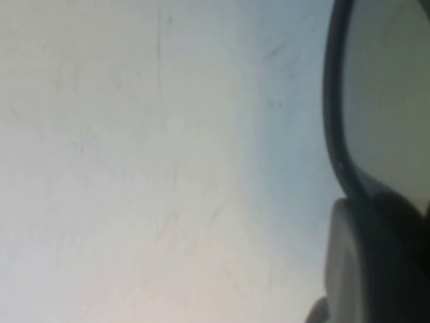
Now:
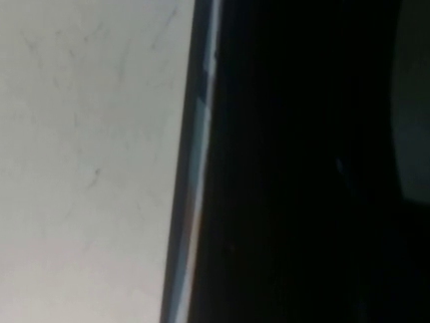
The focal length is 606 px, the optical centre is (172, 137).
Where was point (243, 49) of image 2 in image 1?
out of view
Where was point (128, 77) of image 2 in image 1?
out of view
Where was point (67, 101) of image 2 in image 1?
out of view
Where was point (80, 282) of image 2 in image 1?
out of view
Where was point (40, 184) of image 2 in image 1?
out of view
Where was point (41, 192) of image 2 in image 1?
out of view
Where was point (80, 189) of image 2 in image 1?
out of view
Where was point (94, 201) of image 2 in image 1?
out of view
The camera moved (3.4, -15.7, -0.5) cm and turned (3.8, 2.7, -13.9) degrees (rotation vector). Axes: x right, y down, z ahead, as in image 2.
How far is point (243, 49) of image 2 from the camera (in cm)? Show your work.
Same point in image 1: out of view, so can't triangulate
Depth ≈ 13.3 cm
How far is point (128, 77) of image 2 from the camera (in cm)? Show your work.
Same point in image 1: out of view, so can't triangulate
Depth ≈ 16.5 cm
